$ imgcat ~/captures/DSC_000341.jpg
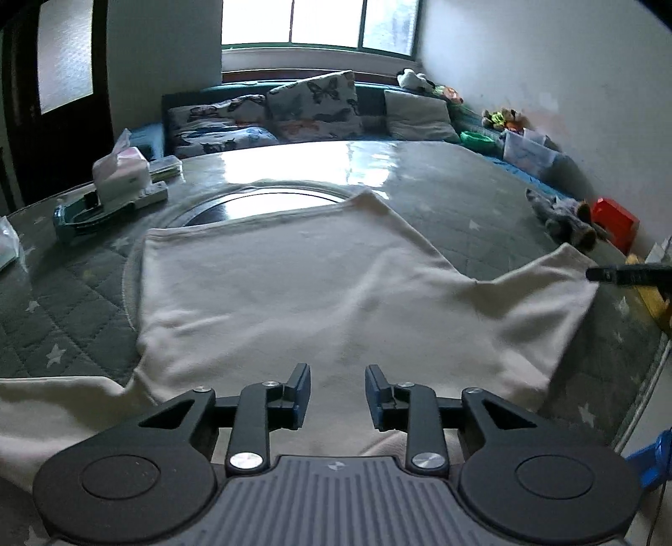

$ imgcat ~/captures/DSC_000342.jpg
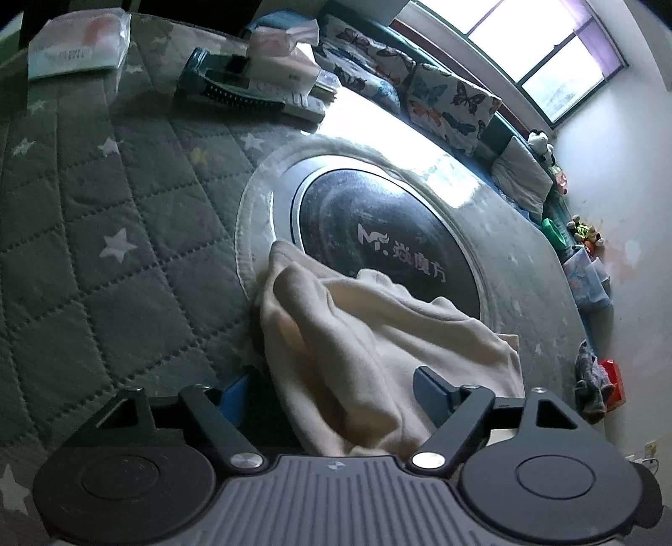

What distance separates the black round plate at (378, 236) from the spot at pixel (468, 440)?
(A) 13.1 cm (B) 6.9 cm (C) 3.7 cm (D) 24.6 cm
D
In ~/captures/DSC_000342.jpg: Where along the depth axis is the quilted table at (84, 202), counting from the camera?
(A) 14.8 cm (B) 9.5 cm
A
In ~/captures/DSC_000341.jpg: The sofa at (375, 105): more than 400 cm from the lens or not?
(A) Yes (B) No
B
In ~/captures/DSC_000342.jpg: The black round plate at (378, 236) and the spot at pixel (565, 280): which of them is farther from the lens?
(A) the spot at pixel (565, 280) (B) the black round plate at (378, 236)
A
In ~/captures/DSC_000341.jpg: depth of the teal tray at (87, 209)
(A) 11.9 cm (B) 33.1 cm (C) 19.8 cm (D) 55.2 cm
B
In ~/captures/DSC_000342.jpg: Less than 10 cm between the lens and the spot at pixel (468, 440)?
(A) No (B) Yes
B
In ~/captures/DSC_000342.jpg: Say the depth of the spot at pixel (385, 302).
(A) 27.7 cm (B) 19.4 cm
B
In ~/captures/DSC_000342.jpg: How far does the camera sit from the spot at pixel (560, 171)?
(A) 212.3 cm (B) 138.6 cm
A
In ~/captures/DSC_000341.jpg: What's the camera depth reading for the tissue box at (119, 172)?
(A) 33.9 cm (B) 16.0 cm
A
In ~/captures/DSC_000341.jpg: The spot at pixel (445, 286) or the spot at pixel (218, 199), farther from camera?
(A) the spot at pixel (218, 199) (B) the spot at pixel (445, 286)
A
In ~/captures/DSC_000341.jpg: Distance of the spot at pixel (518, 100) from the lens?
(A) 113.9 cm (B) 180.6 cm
B
